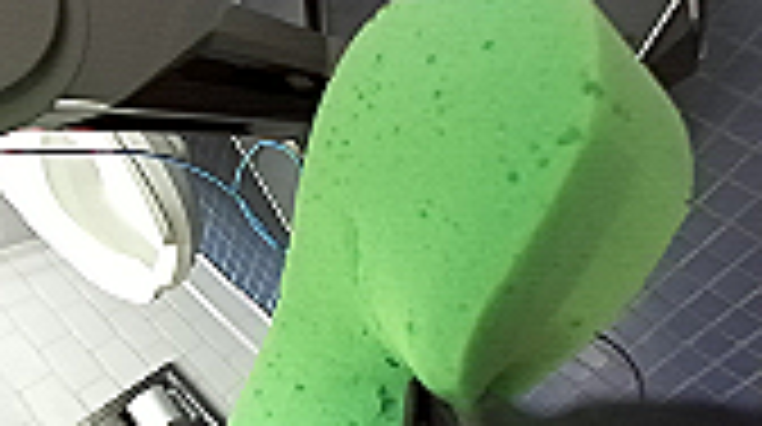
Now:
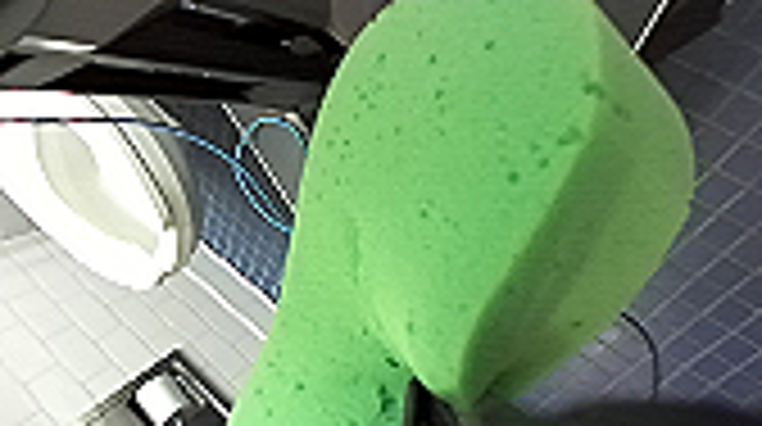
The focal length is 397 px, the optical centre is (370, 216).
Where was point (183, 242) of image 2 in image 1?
[183, 257]
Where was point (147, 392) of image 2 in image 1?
[138, 405]
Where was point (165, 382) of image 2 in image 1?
[157, 396]
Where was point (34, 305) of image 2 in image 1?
[31, 314]
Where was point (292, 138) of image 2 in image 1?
[289, 161]
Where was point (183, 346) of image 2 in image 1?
[177, 360]
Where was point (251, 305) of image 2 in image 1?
[247, 319]
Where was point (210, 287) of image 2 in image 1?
[207, 301]
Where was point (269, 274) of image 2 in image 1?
[265, 288]
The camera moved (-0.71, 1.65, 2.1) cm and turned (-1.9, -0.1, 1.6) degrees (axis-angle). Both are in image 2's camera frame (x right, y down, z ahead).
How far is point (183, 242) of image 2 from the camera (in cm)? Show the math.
In image 1: (183, 257)
Lens distortion: small
Corrected for the turn = (183, 257) rotated by (1.9, 0.1, -1.6) degrees = (185, 249)
Shift in y = 249 - 242 = 7 px, too small to triangulate
Estimated depth ~ 70.9 cm
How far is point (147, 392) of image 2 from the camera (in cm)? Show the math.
In image 1: (138, 405)
Lens distortion: small
Corrected for the turn = (138, 405) rotated by (1.9, 0.1, -1.6) degrees = (148, 395)
Shift in y = 395 - 392 = 3 px, too small to triangulate
Estimated depth ~ 101.2 cm
